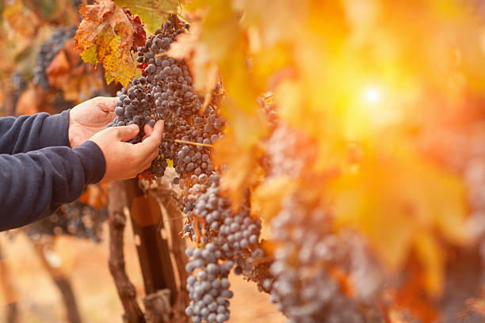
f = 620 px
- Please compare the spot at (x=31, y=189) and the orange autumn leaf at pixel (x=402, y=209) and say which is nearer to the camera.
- The orange autumn leaf at pixel (x=402, y=209).
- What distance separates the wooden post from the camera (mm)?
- ~1706 millimeters.
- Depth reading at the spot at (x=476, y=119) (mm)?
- ~743 millimeters.
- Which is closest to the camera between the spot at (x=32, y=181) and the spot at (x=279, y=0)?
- The spot at (x=279, y=0).
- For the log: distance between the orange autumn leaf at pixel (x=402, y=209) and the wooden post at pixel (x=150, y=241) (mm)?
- ~1086 millimeters.
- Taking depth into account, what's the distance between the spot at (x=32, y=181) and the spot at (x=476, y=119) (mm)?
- ~718 millimeters.
